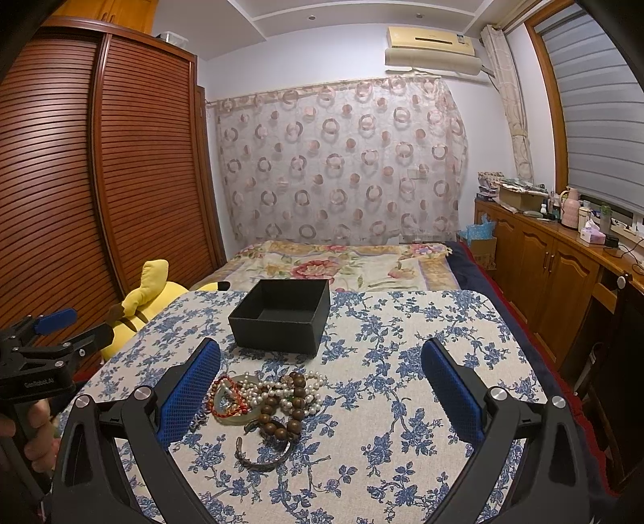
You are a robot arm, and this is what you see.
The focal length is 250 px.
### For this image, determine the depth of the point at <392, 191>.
It's roughly 203.6 cm from the lens.

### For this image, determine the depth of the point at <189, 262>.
It's roughly 123.8 cm from the lens.

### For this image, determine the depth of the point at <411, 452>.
It's roughly 18.3 cm from the lens.

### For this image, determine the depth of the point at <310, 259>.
It's roughly 146.1 cm from the lens.

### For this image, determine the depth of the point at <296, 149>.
It's roughly 202.1 cm from the lens.

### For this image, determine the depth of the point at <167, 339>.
It's roughly 38.5 cm from the lens.

